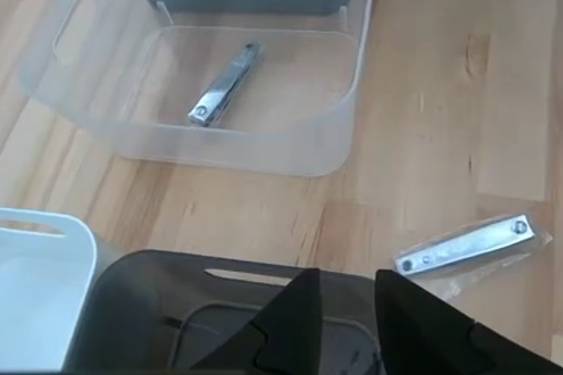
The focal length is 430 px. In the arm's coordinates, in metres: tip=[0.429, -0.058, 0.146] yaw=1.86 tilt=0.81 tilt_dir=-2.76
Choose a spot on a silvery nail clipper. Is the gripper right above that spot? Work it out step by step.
Silvery nail clipper: at (466, 245)
Spot straight below the gripper: (356, 365)
Offset right in the picture: about 0.067 m
Offset up in the picture: about 0.063 m
Picture right, in the arm's axes = (cos(yaw), sin(yaw)) = (cos(1.86), sin(1.86)) = (-0.285, 0.958)
Picture up, in the arm's axes = (-sin(yaw), cos(yaw)) = (-0.958, -0.285)
Move = offset right * picture right + offset up * picture up = 0.067 * (-0.285, 0.958) + 0.063 * (-0.958, -0.285) = (-0.079, 0.046) m
Goal = tip + move = (0.429, -0.058) + (-0.079, 0.046) = (0.350, -0.012) m
Distance to move = sqrt((-0.079)^2 + 0.046^2) = 0.091 m
Lined up (within 0.02 m)? 0.091 >= 0.02, so no
